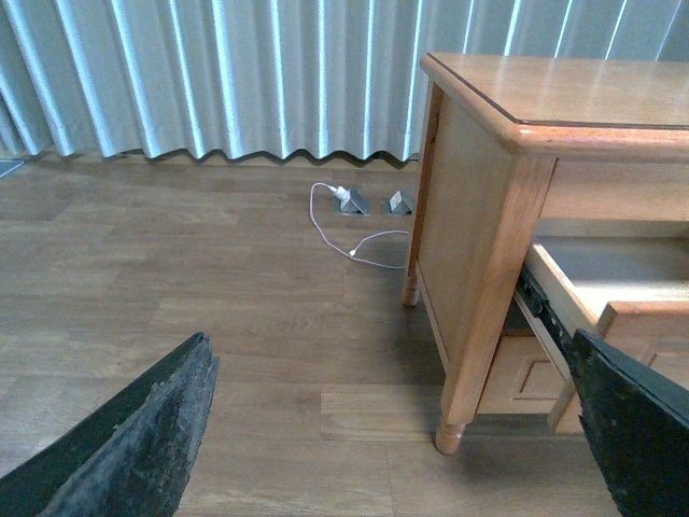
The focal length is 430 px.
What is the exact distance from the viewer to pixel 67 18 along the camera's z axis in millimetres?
1376

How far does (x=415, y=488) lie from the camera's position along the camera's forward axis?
62.1cm

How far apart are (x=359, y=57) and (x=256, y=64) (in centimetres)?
36.4

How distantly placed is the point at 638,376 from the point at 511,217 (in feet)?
1.158

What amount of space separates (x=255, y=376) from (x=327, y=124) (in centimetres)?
114.8

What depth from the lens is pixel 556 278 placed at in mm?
406

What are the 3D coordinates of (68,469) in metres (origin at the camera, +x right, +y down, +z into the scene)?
(-0.041, 0.030, 0.063)

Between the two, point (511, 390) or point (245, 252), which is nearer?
point (511, 390)

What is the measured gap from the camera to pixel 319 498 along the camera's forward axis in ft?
1.999

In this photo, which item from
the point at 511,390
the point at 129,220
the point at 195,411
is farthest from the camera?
the point at 129,220

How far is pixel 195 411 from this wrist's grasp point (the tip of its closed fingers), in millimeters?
43

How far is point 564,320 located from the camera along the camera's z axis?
15.31 inches

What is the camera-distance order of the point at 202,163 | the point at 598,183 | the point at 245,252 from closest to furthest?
the point at 598,183 → the point at 245,252 → the point at 202,163

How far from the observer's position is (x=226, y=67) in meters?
1.488

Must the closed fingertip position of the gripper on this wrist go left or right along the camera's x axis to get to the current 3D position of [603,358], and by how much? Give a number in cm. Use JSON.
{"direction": "right", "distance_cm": 4.5}

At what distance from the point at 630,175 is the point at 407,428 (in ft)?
1.637

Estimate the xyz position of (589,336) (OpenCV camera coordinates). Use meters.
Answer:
(0.055, 0.016, 0.095)

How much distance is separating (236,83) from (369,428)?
1.329 metres

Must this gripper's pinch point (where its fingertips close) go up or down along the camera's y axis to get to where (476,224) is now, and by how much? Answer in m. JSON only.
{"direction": "up", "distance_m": 0.066}

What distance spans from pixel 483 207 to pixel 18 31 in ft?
5.507

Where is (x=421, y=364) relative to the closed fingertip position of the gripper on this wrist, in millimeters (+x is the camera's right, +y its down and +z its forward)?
(141, 173, 729)

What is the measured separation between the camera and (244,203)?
1.442 m

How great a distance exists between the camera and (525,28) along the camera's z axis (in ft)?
4.850

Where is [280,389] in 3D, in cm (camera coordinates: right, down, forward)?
(-11.5, 22.7, 77.8)

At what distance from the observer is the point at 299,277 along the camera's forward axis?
107.7 centimetres

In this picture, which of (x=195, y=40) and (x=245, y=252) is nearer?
(x=245, y=252)

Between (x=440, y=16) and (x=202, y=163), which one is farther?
(x=202, y=163)
